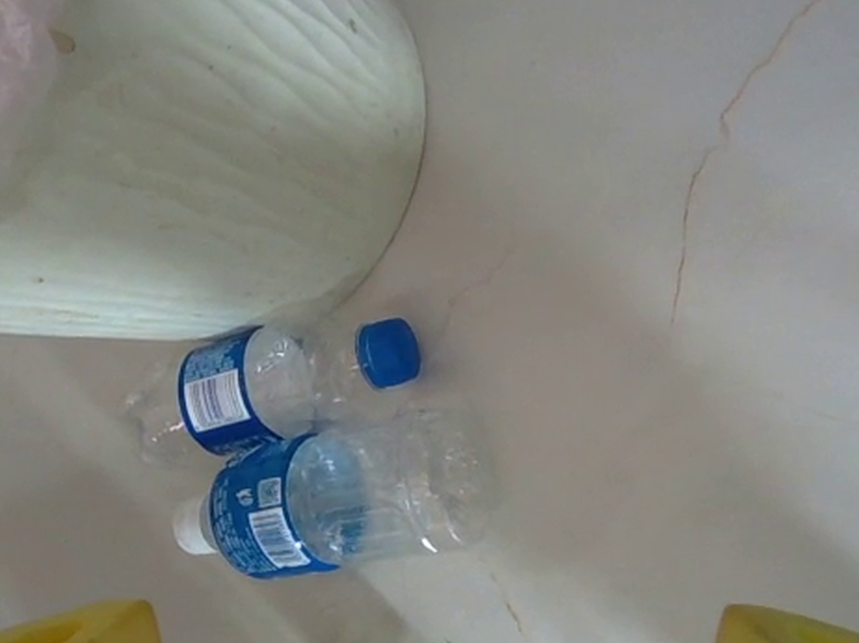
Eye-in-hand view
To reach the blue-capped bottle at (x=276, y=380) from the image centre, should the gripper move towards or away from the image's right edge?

Away from

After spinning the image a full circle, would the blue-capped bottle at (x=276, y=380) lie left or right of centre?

Left

